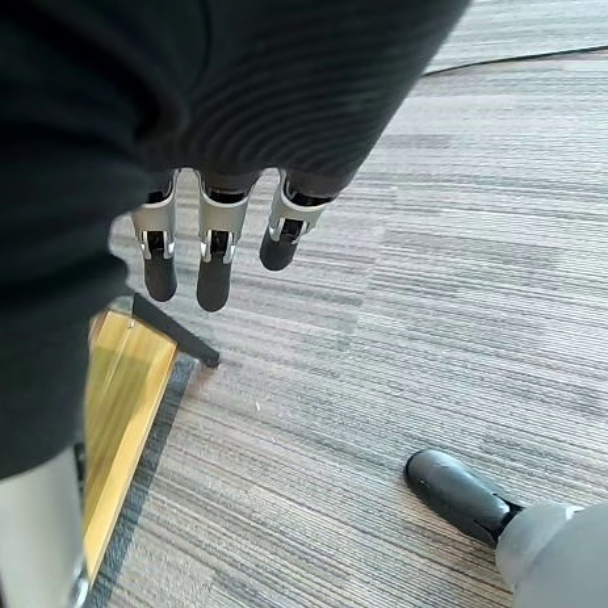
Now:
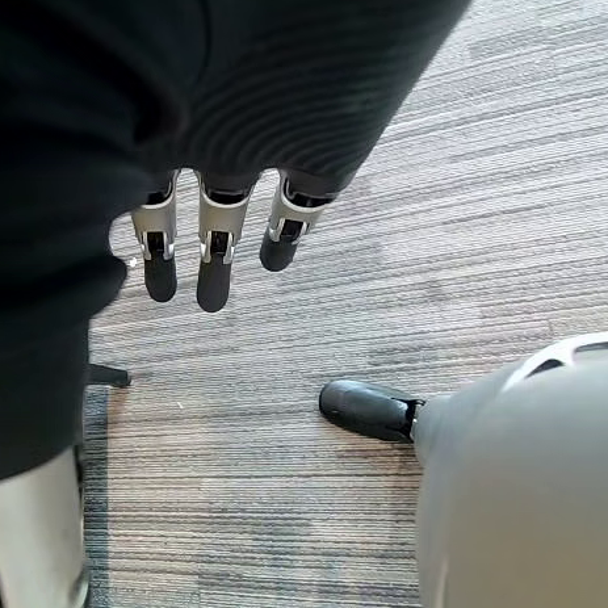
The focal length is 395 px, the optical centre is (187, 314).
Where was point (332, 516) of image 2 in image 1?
[374, 582]
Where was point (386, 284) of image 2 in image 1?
[535, 372]
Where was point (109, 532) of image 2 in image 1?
[149, 492]
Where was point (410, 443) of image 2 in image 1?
[492, 548]
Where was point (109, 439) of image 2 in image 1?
[179, 409]
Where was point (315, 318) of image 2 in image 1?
[437, 377]
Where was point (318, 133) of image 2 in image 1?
on the gripper
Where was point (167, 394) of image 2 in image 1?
[249, 391]
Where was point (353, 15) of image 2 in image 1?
on the gripper
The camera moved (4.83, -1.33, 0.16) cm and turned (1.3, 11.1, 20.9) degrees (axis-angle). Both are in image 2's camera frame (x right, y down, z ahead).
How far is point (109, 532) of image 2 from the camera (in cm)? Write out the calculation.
In image 1: (149, 492)
Lens distortion: small
With the camera's turn undone = (149, 492) rotated by (-1.3, -11.1, -20.9) degrees = (141, 523)
Disparity in x = 141 - 109 = 32 px
Pixels from centre = 141 - 187 = -46 px
Depth = (focal length * move right - pixels from centre * move ahead) / disparity = (395 * 4.83 - (-46) * 0.16) / 32 = (1907.85 - (-7.36)) / 32 = 1915.21 / 32 = 59.9 cm
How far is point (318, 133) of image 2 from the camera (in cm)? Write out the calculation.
In image 1: it moves with the camera, so can't triangulate
Depth by eye: about 7.0 cm
